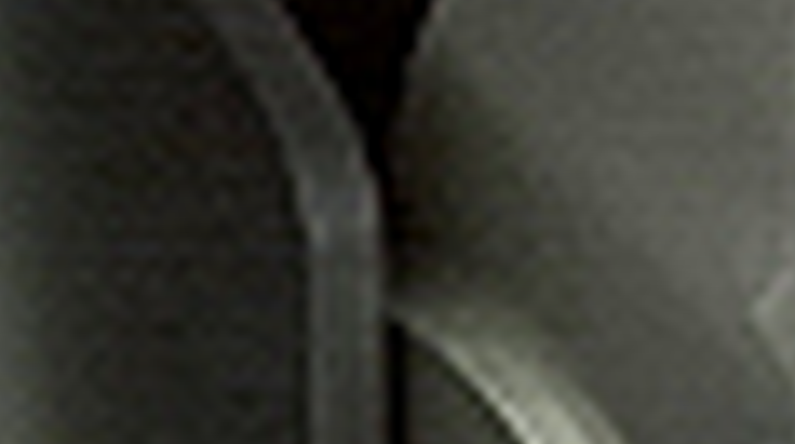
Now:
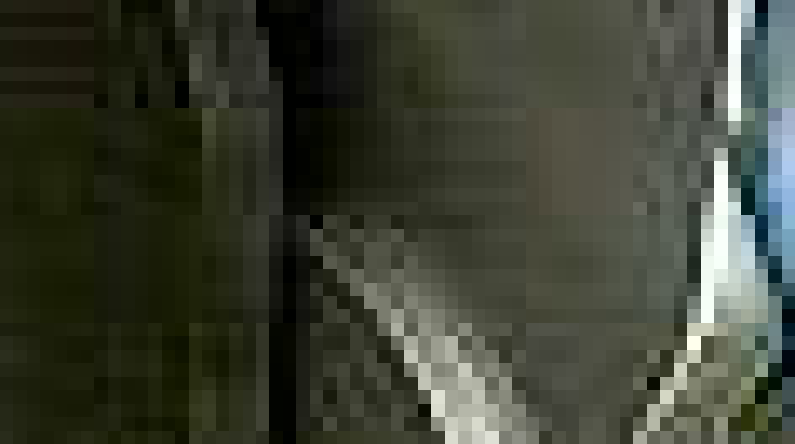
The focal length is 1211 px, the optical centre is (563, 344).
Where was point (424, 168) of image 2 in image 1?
[527, 249]
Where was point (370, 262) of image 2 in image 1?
[478, 343]
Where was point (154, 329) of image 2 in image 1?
[270, 421]
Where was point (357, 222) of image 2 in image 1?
[457, 301]
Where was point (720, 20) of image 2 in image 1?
out of view
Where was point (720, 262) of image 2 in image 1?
out of view
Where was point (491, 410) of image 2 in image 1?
out of view
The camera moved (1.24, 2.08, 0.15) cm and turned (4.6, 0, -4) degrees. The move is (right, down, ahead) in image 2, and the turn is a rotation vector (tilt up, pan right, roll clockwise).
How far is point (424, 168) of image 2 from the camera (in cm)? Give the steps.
Same point in image 1: (527, 249)
Lens distortion: small
Corrected for the turn = (527, 249) rotated by (-4.6, 0, 4) degrees = (530, 344)
Disparity in y = 344 − 168 = 176 px
Pixels from centre = 344 − 344 = 0 px
Depth = (focal length × move down − pixels from centre × move ahead) ÷ disparity = (1211 × 2.08 − 0 × 0.15) ÷ 176 = (2518.88 − 0) ÷ 176 = 2518.88 ÷ 176 = 14.3 cm
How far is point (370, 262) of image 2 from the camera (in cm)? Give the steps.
Same point in image 1: (478, 343)
Lens distortion: small
Corrected for the turn = (478, 343) rotated by (-4.6, 0, 4) degrees = (475, 434)
Disparity in y = 434 − 262 = 172 px
Pixels from centre = 434 − 344 = 90 px
Depth = (focal length × move down − pixels from centre × move ahead) ÷ disparity = (1211 × 2.08 − 90 × 0.15) ÷ 172 = (2518.88 − 13.5) ÷ 172 = 2505.38 ÷ 172 = 14.6 cm
